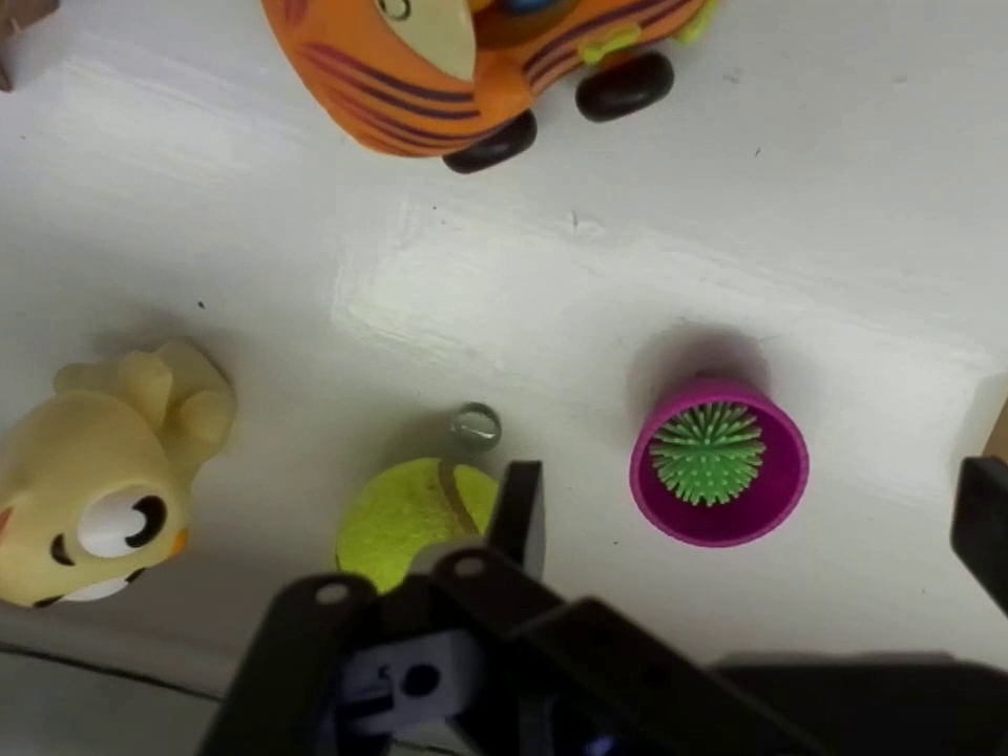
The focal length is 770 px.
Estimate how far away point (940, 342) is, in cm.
26.8
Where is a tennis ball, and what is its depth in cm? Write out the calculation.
Location: (410, 520)
Endpoints: (334, 561), (484, 473)
Span in pixels = √((484 - 334)² + (561 - 473)²) = 174 px
Actual span ≈ 5.6 cm
Depth = focal length · actual span / span in pixels = 770 · 5.6 / 174 = 24.8 cm
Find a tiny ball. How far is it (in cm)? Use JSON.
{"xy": [709, 453], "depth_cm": 26.4}
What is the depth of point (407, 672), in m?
0.11
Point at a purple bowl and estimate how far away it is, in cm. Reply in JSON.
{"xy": [782, 503], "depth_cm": 26.3}
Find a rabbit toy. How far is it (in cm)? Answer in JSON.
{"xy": [89, 494], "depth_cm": 20.3}
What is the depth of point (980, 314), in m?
0.26
